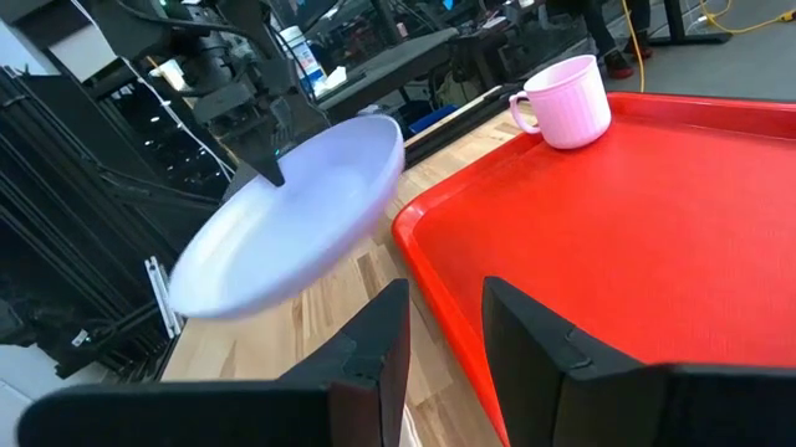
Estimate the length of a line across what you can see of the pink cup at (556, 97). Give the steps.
Real span: about 11.3 cm
Edge pixels: (548, 67), (571, 148)
Span in pixels = sqrt((571 - 548)^2 + (148 - 67)^2) = 84 px
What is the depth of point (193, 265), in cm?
38.9
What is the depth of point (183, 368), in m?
0.55
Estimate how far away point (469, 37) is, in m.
2.40
